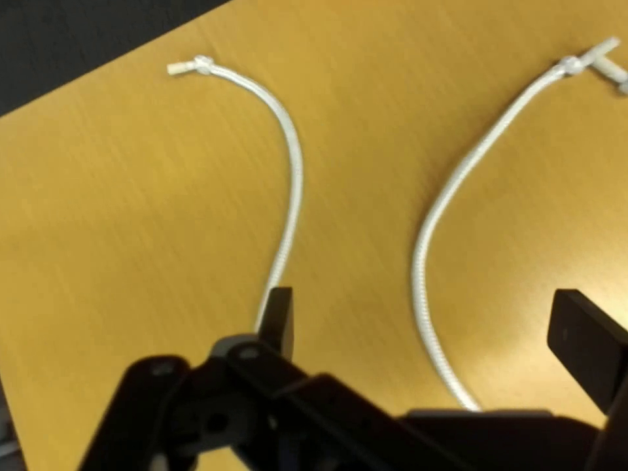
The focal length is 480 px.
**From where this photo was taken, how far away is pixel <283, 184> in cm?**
28.2

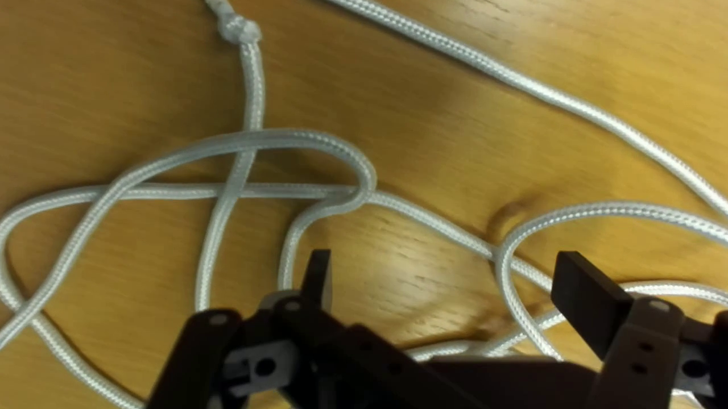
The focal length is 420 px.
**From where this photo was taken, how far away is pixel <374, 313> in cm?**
18.9

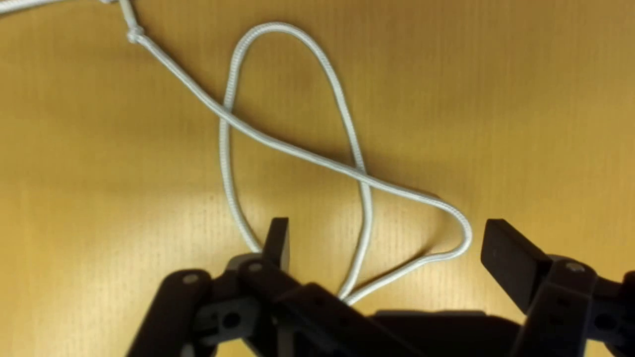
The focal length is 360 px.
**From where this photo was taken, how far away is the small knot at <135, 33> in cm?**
23.5

